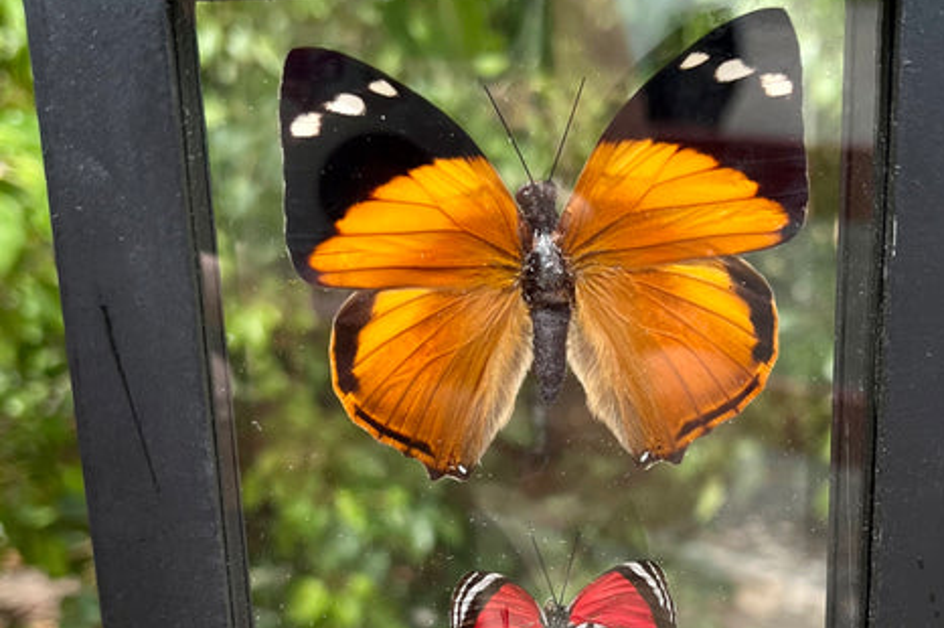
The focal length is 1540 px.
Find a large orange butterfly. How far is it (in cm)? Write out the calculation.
Location: (541, 260)
Edge pixels: (306, 276), (801, 219)
Apparent size = √((801 - 306)² + (276 - 219)²) = 498 px
Physical size ≈ 7.5 cm
Distance from the camera = focal length × physical size / apparent size = 1540 × 7.5 / 498 = 23.2 cm
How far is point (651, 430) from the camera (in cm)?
24.4
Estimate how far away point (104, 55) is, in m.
0.217
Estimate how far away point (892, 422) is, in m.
0.233
